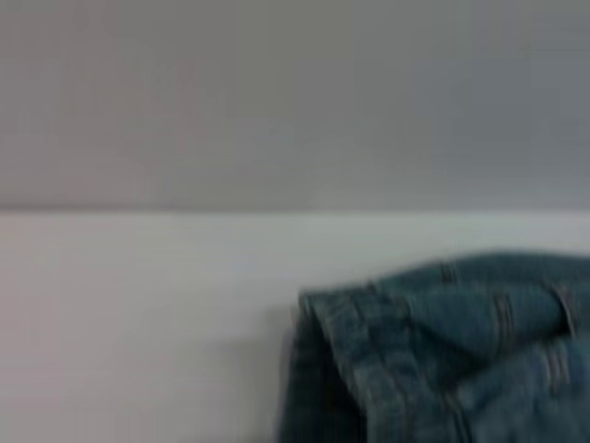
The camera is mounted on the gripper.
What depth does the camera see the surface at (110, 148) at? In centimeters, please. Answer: 34.9 centimeters or so.
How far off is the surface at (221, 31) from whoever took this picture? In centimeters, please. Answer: Depth: 30.0 centimeters.
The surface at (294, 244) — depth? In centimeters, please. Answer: Estimated at 37.5 centimeters.
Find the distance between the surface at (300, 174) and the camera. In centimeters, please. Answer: That's 38.1 centimeters.
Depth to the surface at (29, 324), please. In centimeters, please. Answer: 30.7 centimeters.
